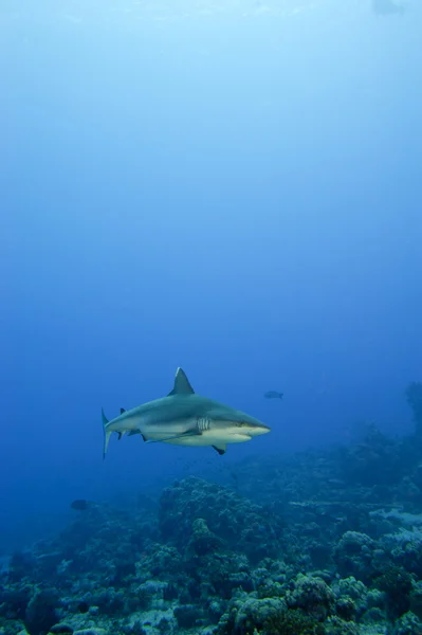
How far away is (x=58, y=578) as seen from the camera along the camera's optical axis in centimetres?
1496

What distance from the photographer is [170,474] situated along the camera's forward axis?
2053 inches

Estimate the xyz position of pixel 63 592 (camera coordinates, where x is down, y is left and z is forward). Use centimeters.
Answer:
(914, 489, 1224)

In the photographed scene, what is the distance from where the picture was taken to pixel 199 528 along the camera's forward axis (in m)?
10.7

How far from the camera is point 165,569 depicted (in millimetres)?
10883

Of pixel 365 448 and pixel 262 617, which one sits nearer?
pixel 262 617

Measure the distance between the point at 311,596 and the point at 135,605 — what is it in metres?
6.65

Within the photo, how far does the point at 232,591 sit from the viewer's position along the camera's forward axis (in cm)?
838

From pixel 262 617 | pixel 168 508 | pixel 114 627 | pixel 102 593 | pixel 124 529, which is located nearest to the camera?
pixel 262 617

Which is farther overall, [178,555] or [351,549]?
[178,555]

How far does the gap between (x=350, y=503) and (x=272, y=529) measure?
22.6ft

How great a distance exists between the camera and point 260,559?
1099 cm

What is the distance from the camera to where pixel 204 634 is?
23.6 ft

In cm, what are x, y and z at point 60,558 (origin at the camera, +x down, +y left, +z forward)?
(1268, 791, 1938)

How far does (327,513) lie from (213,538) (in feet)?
27.2

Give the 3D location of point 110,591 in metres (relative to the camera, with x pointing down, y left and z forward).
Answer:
(7.58, 2.78, 10.19)

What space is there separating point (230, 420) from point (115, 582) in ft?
28.3

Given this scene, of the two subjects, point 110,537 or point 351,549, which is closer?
point 351,549

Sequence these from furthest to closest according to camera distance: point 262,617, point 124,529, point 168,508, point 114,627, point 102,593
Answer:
1. point 124,529
2. point 168,508
3. point 102,593
4. point 114,627
5. point 262,617

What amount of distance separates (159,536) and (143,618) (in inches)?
288

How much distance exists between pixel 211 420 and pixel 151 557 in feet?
27.0

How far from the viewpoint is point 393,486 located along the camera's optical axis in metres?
19.6

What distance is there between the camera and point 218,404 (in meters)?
6.81
